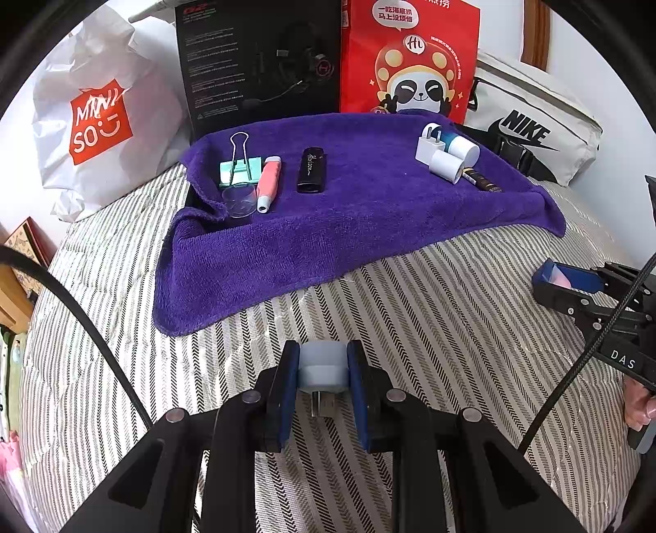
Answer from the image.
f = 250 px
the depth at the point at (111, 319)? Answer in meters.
0.136 m

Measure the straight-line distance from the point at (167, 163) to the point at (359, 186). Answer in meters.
0.257 m

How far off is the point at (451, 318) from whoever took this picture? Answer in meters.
0.138 m

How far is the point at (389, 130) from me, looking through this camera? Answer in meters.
0.283 m

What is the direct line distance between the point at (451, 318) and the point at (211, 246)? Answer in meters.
0.145 m

